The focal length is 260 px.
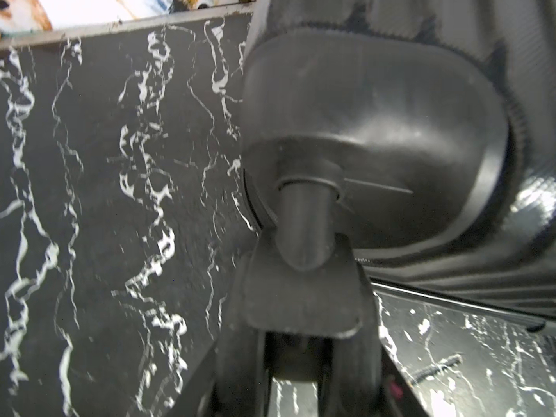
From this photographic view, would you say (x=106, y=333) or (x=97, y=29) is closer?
(x=106, y=333)

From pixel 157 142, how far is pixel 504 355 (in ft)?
1.393

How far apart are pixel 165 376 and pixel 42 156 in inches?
9.68

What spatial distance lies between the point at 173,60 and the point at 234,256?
0.780 ft

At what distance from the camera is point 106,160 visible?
29.5 cm

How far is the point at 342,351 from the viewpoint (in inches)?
2.50

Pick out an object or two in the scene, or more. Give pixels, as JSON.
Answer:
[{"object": "caster wheel", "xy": [298, 291]}]

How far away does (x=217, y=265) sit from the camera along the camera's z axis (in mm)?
273

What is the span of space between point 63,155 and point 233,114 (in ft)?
0.599

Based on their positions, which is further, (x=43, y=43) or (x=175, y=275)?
(x=43, y=43)

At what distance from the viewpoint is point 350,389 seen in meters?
0.064

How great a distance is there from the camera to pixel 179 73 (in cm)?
32.2

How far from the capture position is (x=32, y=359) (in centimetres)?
25.1

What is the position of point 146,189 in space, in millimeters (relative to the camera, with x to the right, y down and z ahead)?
(-138, -20, 289)

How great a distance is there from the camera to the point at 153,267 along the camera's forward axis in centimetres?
27.1

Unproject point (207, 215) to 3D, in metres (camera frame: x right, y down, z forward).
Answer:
(-0.073, 0.006, 0.284)

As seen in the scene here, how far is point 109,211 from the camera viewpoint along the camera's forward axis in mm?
283

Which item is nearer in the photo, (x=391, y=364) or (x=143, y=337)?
(x=391, y=364)
